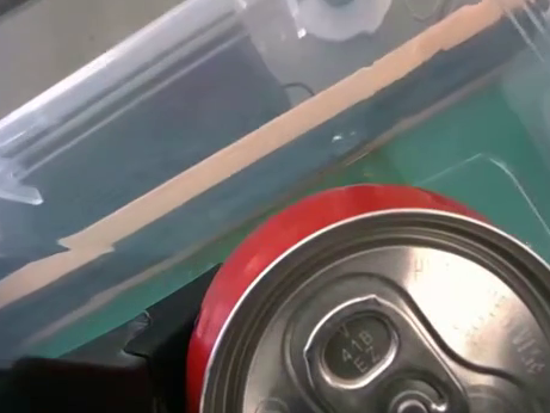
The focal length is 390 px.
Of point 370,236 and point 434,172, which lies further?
point 434,172

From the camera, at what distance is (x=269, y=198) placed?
0.766 ft

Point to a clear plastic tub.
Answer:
(173, 137)

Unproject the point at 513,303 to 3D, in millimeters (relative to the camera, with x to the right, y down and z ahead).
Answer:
(42, 17, 62)

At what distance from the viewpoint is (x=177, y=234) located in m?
0.240

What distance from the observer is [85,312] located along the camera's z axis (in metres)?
0.250

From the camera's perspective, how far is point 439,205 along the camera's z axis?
0.218 ft

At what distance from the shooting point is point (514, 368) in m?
0.060

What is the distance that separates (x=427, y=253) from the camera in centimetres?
6.6

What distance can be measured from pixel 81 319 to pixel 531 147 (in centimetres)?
28.7

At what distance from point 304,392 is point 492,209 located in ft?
0.611

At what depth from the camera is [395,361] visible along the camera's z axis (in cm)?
6.3

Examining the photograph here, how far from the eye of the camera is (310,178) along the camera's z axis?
230 mm

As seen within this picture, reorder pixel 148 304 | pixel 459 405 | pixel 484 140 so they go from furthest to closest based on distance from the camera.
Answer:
pixel 148 304, pixel 484 140, pixel 459 405

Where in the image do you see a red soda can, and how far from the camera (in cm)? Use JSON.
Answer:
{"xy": [394, 318], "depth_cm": 6.3}

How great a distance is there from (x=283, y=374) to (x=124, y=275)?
20.5 cm

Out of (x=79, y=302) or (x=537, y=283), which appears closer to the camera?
(x=537, y=283)

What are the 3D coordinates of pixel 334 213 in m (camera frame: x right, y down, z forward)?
(0.011, 0.001, 0.070)

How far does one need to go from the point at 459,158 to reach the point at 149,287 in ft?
0.652
